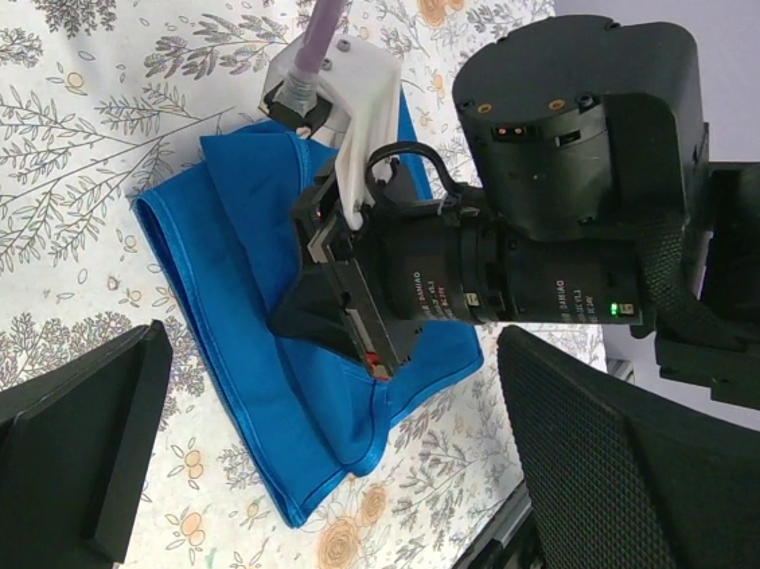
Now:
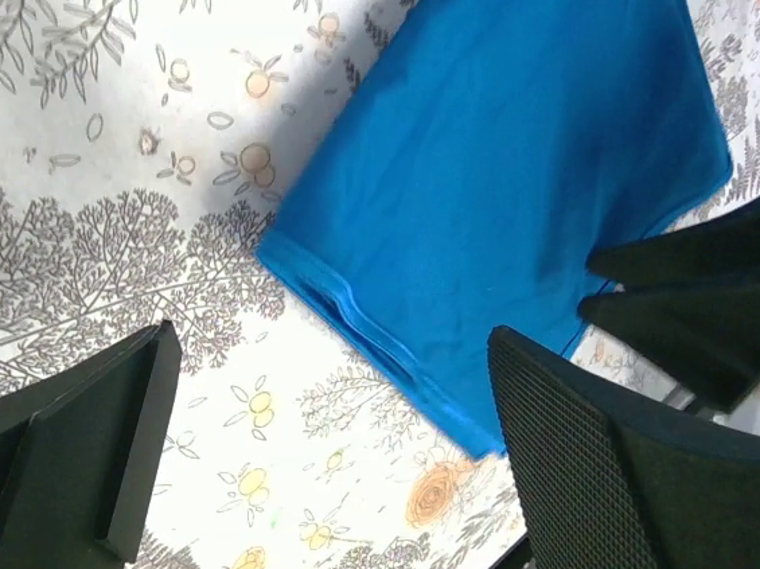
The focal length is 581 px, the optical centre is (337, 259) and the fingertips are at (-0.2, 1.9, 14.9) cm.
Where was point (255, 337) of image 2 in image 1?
[186, 409]
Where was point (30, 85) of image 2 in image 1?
[48, 255]
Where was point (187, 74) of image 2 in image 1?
[134, 243]
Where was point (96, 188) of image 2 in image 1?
[83, 312]
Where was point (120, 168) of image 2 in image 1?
[97, 299]
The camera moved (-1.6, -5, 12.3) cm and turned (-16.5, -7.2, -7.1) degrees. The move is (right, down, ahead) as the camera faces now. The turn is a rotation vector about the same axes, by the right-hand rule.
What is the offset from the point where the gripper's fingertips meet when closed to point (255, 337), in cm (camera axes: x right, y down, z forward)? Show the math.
Same point in image 1: (186, 409)
Lens distortion: small
Without the rotation = (186, 409) rotated by (16.5, 7.2, 7.1) degrees = (259, 223)
Disparity in y = 223 − 337 = -114 px
Pixels from centre = 223 − 259 = -36 px
Depth = (focal length × move down − pixels from centre × move ahead) ÷ disparity = (581 × (-5) − (-36) × 12.3) ÷ (-114) = (-2905 − (-442.8)) ÷ (-114) = -2462.2 ÷ (-114) = 21.6 cm
Right of the camera = (x − centre x) × depth ÷ focal length = (255 − 337) × 21.6 ÷ 581 = -3.0 cm
Down from the camera = (y − centre y) × depth ÷ focal length = (337 − 259) × 21.6 ÷ 581 = 2.9 cm
From the fingertips = (right, down, depth) − fingertips = (-3.0, 2.9, 21.6) − (-0.2, 1.9, 14.9) = (-2.8, 1.0, 6.7) cm
Would the fingertips close on that exact spot? no
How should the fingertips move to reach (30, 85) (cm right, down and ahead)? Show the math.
Same point in image 1: (48, 255)
Lens distortion: small
Without the rotation = (48, 255) rotated by (16.5, 7.2, 7.1) degrees = (135, 56)
Disparity in x = 135 − 30 = 105 px
Pixels from centre = 135 − 337 = -202 px
Depth = (focal length × move right − pixels from centre × move ahead) ÷ disparity = (581 × (-1.6) − (-202) × 12.3) ÷ 105 = (-929.6 − (-2484.6)) ÷ 105 = 1555 ÷ 105 = 14.8 cm
Right of the camera = (x − centre x) × depth ÷ focal length = (30 − 337) × 14.8 ÷ 581 = -7.8 cm
Down from the camera = (y − centre y) × depth ÷ focal length = (85 − 259) × 14.8 ÷ 581 = -4.4 cm
From the fingertips = (right, down, depth) − fingertips = (-7.8, -4.4, 14.8) − (-0.2, 1.9, 14.9) = (-7.6, -6.3, -0.1) cm
Would the fingertips close on that exact spot? no
